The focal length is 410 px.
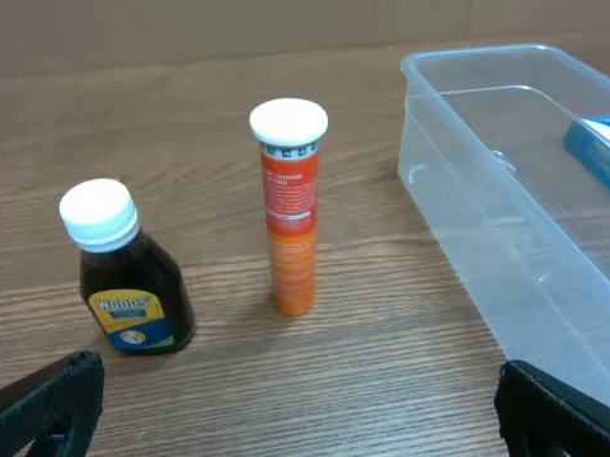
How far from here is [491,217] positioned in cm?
24.0

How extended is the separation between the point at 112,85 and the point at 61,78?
78 millimetres

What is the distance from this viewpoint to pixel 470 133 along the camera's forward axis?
240mm

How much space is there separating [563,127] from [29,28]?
594 mm

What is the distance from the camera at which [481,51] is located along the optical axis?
1.052 ft

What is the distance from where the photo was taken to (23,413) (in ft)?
0.22

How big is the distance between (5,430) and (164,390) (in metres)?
0.18

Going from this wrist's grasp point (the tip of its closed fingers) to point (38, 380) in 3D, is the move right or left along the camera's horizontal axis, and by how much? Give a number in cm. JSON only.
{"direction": "left", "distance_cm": 4.7}

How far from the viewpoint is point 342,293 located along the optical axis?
0.28 meters

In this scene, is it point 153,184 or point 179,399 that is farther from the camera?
point 153,184

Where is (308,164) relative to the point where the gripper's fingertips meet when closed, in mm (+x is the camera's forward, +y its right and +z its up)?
(87, 4, 62)

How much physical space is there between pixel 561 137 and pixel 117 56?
0.52 m

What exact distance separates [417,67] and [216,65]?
31.9 cm

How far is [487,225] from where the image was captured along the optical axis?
243 millimetres

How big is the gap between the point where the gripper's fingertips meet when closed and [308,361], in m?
0.16

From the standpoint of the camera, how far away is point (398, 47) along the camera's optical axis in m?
0.58

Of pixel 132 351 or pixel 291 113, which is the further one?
pixel 132 351

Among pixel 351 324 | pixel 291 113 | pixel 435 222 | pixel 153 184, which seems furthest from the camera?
pixel 153 184

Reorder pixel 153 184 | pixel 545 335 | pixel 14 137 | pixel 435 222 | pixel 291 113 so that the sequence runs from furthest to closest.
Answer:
pixel 14 137, pixel 153 184, pixel 435 222, pixel 545 335, pixel 291 113

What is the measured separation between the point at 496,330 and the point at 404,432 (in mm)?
91

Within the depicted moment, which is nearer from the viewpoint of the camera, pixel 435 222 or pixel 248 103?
pixel 435 222

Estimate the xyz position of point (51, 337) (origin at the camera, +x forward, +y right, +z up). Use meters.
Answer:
(0.256, -0.160, -0.069)

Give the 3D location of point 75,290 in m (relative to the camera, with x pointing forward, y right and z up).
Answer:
(0.282, -0.159, -0.043)

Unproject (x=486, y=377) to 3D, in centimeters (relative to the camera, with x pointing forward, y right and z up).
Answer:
(23.9, 10.5, -8.6)

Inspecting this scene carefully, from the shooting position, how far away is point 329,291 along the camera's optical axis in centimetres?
28.3

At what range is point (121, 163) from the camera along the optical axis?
0.39m

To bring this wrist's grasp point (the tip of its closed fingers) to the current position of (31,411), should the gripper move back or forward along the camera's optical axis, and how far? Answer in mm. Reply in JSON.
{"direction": "back", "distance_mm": 25}
